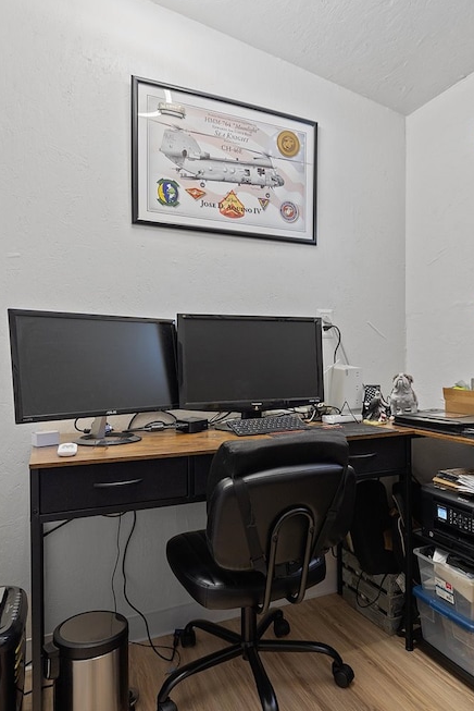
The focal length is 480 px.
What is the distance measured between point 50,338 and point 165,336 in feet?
1.43

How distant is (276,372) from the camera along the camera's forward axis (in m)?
2.09

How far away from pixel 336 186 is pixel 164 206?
3.06ft

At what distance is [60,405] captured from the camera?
63.9 inches

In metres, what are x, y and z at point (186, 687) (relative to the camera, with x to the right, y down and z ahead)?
(-0.18, 1.22, 1.75)

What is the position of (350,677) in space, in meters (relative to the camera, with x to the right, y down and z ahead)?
(0.42, 1.17, 1.69)

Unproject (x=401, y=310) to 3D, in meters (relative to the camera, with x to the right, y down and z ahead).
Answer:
(0.94, -0.25, 2.63)

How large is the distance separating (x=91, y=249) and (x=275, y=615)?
173 centimetres

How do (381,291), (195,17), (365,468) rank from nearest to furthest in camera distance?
1. (365,468)
2. (195,17)
3. (381,291)

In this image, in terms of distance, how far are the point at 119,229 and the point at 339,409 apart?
4.17 ft

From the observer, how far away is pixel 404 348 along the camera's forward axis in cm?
263

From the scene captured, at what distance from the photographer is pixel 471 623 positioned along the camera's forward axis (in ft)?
5.35

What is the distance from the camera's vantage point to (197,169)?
2177 mm

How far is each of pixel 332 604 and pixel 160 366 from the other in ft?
4.80

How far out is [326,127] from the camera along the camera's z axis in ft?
8.02

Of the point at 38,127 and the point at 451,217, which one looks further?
the point at 451,217

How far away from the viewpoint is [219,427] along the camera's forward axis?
1943 mm

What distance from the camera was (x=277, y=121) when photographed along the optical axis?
2.33 meters

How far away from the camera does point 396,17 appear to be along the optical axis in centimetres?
198

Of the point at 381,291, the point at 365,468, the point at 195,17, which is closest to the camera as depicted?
the point at 365,468

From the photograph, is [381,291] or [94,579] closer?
[94,579]

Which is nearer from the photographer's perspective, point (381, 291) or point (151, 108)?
point (151, 108)

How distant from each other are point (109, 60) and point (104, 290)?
0.95 m
